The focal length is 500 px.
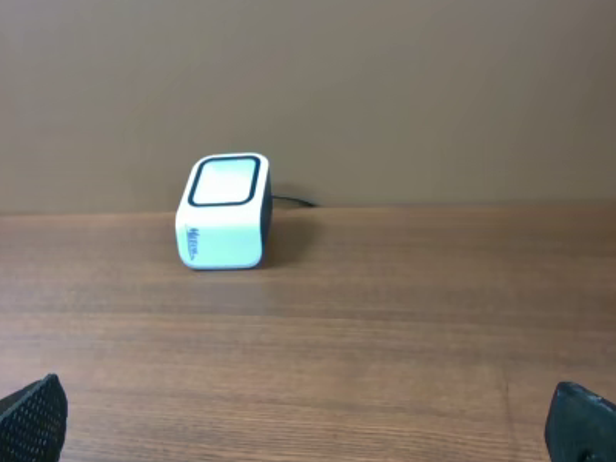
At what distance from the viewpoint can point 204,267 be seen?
0.52 meters

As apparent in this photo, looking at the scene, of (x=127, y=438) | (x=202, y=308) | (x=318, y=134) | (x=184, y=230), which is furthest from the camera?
(x=318, y=134)

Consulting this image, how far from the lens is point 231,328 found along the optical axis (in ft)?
1.42

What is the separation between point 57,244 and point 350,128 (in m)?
0.39

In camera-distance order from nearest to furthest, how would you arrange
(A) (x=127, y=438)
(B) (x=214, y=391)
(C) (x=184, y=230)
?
(A) (x=127, y=438) < (B) (x=214, y=391) < (C) (x=184, y=230)

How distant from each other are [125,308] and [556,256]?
1.374 feet

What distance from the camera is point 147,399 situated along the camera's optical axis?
364mm

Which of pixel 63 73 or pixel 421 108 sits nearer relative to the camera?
pixel 421 108

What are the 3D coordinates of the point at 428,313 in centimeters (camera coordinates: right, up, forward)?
(10.2, -7.0, 42.4)

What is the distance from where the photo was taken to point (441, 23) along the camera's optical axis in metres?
0.52

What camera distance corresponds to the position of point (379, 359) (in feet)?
1.24

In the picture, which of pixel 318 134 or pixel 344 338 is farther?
pixel 318 134

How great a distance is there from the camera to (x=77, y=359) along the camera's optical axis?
1.352 ft

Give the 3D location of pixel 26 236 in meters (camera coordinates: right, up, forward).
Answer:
(-0.366, -0.007, 0.647)

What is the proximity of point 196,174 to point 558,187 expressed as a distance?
0.42 m

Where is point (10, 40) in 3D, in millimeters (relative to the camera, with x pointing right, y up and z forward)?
(-365, 233, 601)

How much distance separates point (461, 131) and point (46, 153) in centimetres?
53.8

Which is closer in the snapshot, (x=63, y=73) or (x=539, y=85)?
(x=539, y=85)

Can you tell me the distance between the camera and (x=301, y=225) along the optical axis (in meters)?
0.60

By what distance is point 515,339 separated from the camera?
0.39 metres

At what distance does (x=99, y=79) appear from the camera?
0.61 metres

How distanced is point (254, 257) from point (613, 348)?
0.32 metres

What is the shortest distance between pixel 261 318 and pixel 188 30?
343mm
